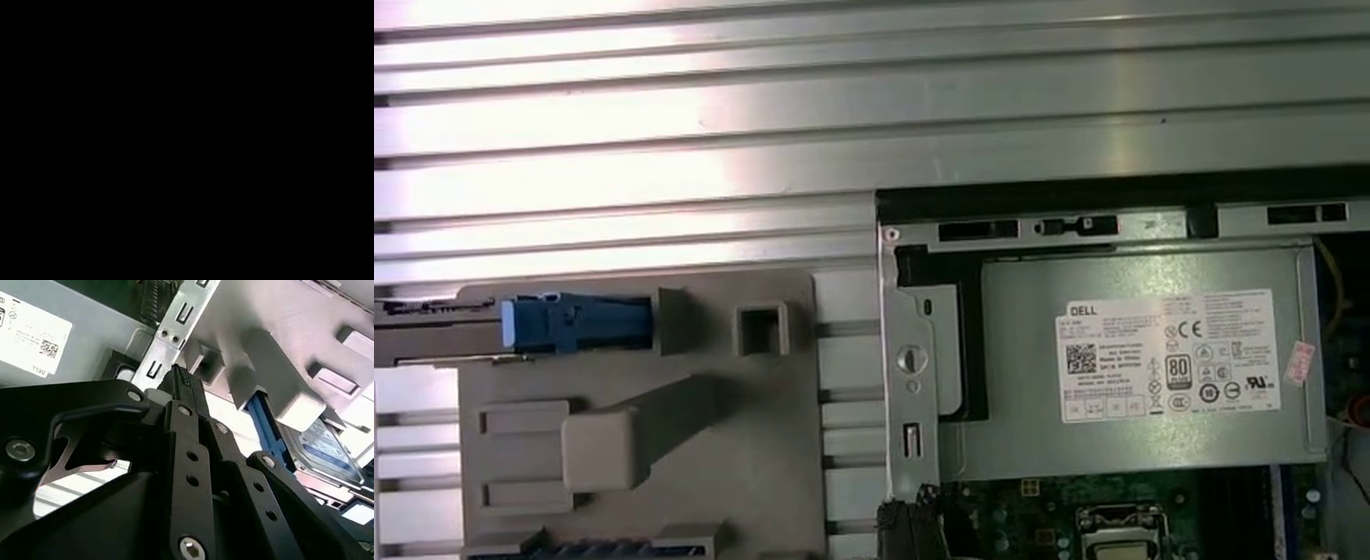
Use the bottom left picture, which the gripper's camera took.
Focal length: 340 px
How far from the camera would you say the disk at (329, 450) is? 32.9 centimeters
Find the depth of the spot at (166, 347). 18.9 centimeters
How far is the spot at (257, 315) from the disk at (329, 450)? 15.0 centimeters
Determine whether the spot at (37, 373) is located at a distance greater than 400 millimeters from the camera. No
